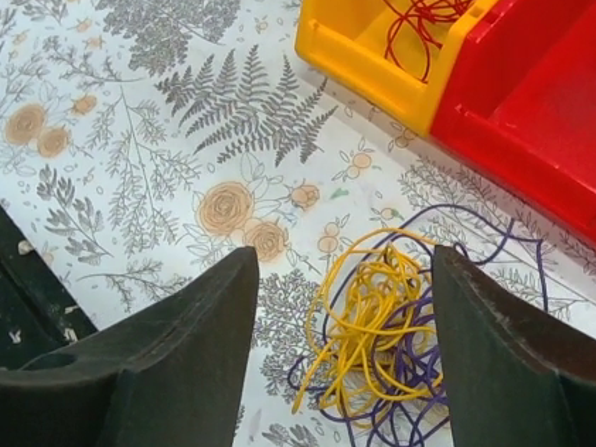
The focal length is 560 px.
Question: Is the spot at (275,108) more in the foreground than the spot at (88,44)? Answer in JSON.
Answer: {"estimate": true}

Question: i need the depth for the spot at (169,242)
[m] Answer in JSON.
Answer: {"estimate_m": 0.389}

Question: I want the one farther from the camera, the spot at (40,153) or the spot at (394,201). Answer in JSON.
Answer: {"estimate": "spot at (40,153)"}

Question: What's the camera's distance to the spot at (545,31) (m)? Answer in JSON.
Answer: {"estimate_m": 0.329}

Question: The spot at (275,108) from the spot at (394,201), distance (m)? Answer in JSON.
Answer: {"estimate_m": 0.119}

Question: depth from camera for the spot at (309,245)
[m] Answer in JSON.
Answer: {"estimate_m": 0.355}

